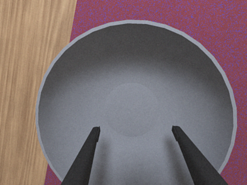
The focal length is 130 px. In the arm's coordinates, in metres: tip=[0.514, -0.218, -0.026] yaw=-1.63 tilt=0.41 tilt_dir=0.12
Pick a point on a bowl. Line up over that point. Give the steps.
Bowl: at (135, 104)
Where the gripper would land: (135, 115)
Gap right in the image ≈ -0.001 m
Gap up in the image ≈ 0.016 m
Image right, in the arm's axes = (cos(yaw), sin(yaw)) = (cos(-1.63), sin(-1.63)) = (-0.059, -0.998)
Image up, in the arm's axes = (-sin(yaw), cos(yaw)) = (0.998, -0.059)
Move = gap right × image right + gap up × image up = -0.001 × (-0.059, -0.998) + 0.016 × (0.998, -0.059) = (0.016, 0.000) m
Goal = tip + move = (0.514, -0.218) + (0.016, 0.000) = (0.530, -0.218) m
Distance to move = √(0.016² + 0.000²) = 0.016 m
Lined up to begin with (within 0.02 m)? 0.016 < 0.02, so yes
